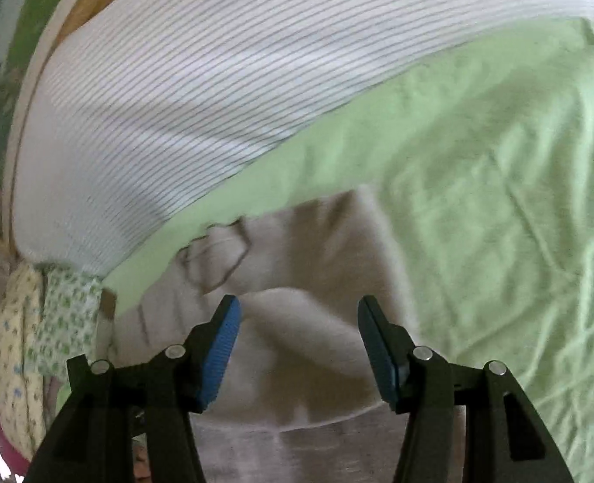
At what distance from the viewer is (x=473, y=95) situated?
210 millimetres

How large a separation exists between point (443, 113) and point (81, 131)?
0.46 meters

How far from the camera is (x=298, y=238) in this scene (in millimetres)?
298

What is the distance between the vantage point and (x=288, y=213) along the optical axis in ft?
1.07

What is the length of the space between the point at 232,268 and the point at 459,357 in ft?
0.90

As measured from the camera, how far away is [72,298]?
0.54 metres

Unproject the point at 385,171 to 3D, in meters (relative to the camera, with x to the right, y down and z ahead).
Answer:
(0.094, -0.074, 0.270)

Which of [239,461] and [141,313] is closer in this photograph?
[239,461]

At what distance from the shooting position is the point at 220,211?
387 millimetres

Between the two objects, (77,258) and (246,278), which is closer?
(246,278)

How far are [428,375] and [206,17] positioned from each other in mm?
345

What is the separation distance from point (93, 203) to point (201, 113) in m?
0.27

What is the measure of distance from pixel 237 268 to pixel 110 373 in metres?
0.27

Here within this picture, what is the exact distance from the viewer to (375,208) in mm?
252

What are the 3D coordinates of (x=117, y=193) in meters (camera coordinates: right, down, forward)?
(-0.293, -0.077, 0.366)

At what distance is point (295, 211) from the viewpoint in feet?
1.04

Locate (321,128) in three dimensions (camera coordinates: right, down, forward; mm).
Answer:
(30, -139, 312)

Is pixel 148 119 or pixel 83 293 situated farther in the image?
pixel 83 293

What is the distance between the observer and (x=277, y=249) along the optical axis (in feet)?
1.03

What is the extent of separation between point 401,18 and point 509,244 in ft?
0.85

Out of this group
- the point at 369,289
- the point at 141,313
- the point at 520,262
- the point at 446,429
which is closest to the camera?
the point at 446,429

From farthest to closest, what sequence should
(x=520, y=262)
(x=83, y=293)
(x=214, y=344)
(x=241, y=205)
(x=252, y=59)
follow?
1. (x=83, y=293)
2. (x=241, y=205)
3. (x=252, y=59)
4. (x=520, y=262)
5. (x=214, y=344)

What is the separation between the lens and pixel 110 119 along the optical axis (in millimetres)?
264
